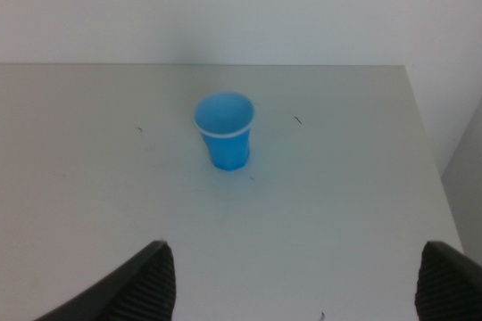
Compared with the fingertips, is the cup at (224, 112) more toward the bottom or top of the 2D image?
Top
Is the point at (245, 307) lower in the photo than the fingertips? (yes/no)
Yes
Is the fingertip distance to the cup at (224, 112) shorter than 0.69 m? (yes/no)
Yes
